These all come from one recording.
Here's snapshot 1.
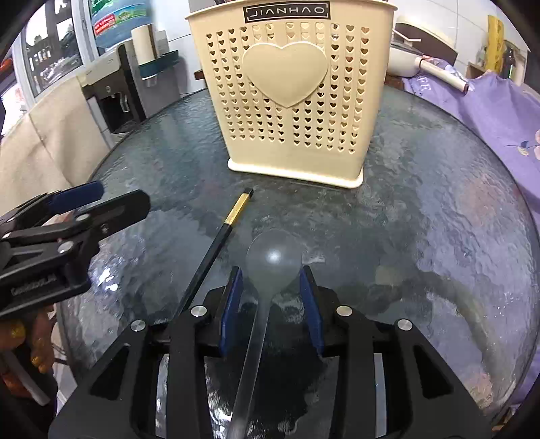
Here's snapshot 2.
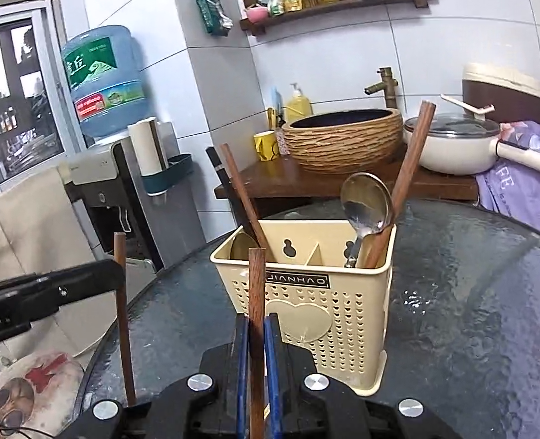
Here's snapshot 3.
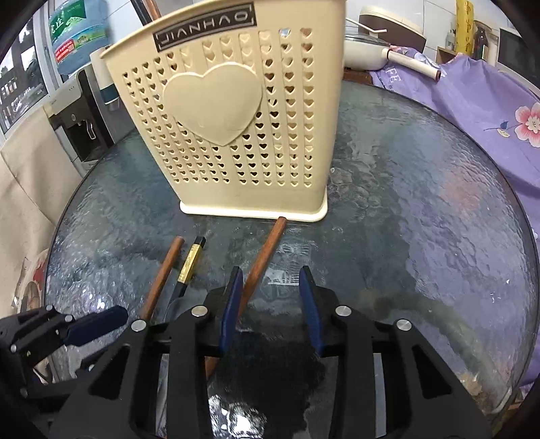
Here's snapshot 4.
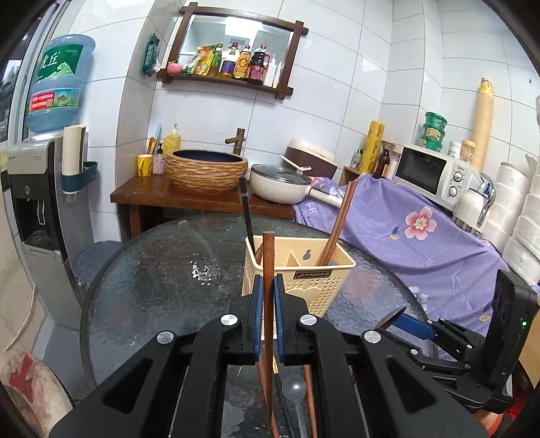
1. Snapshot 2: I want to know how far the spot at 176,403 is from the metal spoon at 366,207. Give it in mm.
Roughly 195 mm
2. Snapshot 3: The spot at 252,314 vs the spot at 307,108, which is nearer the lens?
The spot at 307,108
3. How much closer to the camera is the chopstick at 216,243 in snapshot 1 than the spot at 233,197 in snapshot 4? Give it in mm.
718 mm
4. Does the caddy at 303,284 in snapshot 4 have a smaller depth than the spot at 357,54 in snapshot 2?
Yes
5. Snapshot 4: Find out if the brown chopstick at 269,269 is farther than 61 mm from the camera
Yes
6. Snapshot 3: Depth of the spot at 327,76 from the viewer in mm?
Roughly 77 mm
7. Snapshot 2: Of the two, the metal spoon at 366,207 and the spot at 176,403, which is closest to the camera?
The spot at 176,403
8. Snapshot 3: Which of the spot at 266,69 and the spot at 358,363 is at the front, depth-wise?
The spot at 358,363
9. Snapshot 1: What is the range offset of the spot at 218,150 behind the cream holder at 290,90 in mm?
Roughly 113 mm
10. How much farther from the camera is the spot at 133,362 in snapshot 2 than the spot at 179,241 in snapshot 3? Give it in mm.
200 mm
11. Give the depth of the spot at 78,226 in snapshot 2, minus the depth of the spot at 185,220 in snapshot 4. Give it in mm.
436 mm
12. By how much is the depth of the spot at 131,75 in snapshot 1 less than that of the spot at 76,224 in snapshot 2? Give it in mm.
515 mm
